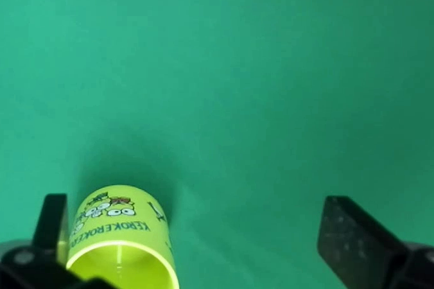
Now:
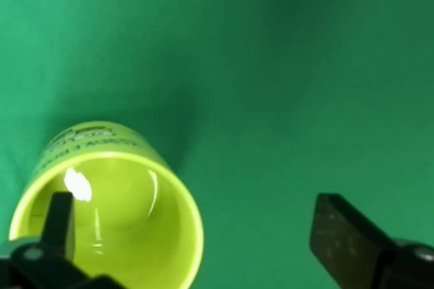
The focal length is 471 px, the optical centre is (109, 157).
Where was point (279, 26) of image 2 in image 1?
[320, 145]
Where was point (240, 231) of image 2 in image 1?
[306, 279]
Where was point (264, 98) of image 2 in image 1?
[314, 193]
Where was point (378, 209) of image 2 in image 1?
hidden
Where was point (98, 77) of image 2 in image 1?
[192, 197]
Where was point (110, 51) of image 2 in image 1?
[198, 179]
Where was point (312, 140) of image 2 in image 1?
hidden
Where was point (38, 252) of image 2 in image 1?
on the gripper
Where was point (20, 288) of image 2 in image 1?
on the gripper
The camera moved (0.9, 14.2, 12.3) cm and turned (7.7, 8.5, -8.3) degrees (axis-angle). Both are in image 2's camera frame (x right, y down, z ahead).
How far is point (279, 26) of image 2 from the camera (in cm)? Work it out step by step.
Match in image 1: (320, 145)
Lens distortion: small
Without the rotation = (320, 145) rotated by (-7.7, -8.5, 8.3) degrees = (238, 232)
Disparity in y = 232 - 26 = 206 px
Pixels from centre = 232 - 157 = 75 px
Depth = (focal length * move down - pixels from centre * move ahead) / disparity = (471 * 14.2 - 75 * 12.3) / 206 = (6688.2 - 922.5) / 206 = 5765.7 / 206 = 28.0 cm
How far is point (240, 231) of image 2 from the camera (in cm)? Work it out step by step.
Match in image 1: (306, 279)
Lens distortion: small
Without the rotation = (306, 279) rotated by (-7.7, -8.5, 8.3) degrees = (212, 364)
Disparity in y = 364 - 231 = 133 px
Pixels from centre = 364 - 157 = 207 px
Depth = (focal length * move down - pixels from centre * move ahead) / disparity = (471 * 14.2 - 207 * 12.3) / 133 = (6688.2 - 2546.1) / 133 = 4142.1 / 133 = 31.1 cm
